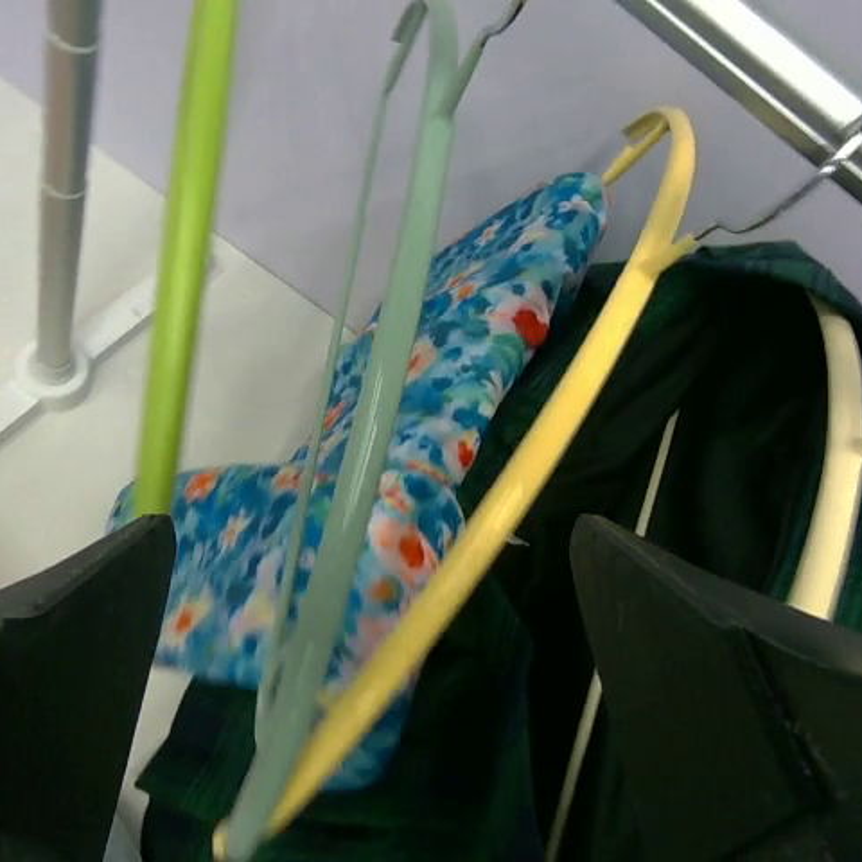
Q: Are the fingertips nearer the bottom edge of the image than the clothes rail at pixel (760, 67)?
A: yes
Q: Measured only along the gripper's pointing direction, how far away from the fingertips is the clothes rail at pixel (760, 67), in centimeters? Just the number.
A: 9.5
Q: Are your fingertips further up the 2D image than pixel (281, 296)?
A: no
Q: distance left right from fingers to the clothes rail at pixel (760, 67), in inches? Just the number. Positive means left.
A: -3.7
